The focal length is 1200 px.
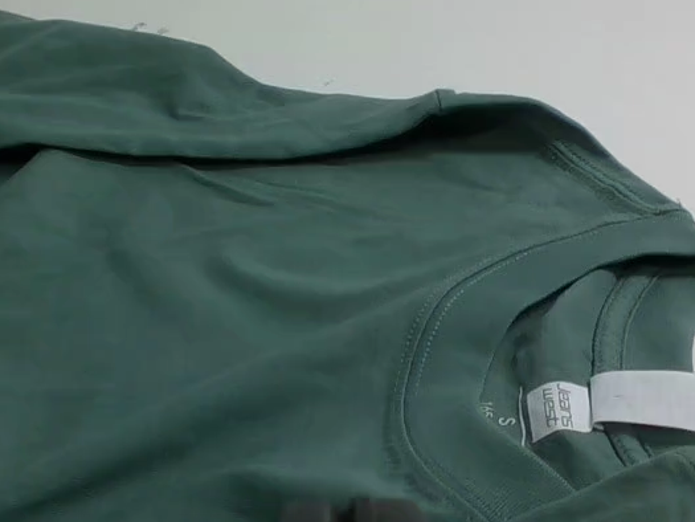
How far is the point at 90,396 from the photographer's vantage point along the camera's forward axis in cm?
37.6

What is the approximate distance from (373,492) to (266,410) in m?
0.058

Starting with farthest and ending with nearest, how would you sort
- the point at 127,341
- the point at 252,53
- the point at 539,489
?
the point at 252,53
the point at 127,341
the point at 539,489

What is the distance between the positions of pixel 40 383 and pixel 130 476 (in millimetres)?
58

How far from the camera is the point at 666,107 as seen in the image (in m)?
0.528

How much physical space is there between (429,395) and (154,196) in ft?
0.558

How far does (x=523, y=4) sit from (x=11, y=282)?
12.97 inches

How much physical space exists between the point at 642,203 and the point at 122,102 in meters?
0.234

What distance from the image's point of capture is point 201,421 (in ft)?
1.180

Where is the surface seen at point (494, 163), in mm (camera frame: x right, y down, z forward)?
(60, -39, 489)

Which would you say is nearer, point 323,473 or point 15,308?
point 323,473

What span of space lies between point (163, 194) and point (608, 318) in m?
0.189

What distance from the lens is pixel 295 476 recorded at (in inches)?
12.99

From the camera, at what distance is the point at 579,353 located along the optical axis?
37.0 centimetres

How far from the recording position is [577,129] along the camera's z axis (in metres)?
0.482

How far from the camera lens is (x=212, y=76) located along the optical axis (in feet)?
1.786

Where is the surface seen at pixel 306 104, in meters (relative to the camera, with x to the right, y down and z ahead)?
(-0.018, -0.070, 0.535)

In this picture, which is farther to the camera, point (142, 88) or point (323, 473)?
point (142, 88)

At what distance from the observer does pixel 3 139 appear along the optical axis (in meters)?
0.505

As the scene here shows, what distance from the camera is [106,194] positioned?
482mm

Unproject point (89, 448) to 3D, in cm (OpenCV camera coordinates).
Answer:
(-7.6, 5.5, 35.1)

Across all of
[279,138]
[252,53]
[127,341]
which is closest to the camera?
[127,341]

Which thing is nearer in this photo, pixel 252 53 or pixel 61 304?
pixel 61 304
